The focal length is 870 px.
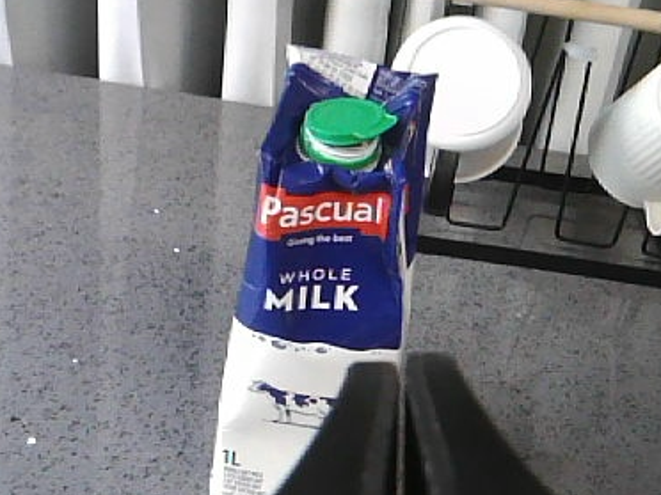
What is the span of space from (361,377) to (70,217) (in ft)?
1.687

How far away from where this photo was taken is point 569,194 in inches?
27.27

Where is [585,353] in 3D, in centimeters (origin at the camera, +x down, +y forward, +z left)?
(6.6, 52.7, -15.6)

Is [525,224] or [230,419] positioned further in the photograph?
[525,224]

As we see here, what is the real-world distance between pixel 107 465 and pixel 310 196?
18.7cm

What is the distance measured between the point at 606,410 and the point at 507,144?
177mm

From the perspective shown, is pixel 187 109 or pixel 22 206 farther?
pixel 187 109

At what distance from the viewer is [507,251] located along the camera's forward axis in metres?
0.593

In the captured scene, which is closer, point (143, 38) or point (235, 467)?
point (235, 467)

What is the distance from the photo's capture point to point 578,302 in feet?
1.872

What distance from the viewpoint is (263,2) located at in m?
0.719

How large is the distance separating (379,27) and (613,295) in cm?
29.9

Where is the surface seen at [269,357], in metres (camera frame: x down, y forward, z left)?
(0.042, 0.345, 0.023)

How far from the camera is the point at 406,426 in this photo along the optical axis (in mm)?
101

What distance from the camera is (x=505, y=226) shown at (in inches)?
25.13

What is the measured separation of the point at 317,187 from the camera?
31.3 cm

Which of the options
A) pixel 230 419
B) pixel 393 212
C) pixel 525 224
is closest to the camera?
pixel 393 212

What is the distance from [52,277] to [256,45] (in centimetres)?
29.6

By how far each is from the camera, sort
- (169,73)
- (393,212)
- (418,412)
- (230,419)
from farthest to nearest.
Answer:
(169,73) → (230,419) → (393,212) → (418,412)

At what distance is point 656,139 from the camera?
50.5cm

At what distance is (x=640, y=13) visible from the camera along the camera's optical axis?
0.553 metres

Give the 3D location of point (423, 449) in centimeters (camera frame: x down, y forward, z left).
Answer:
(2.1, 9.1, -1.0)
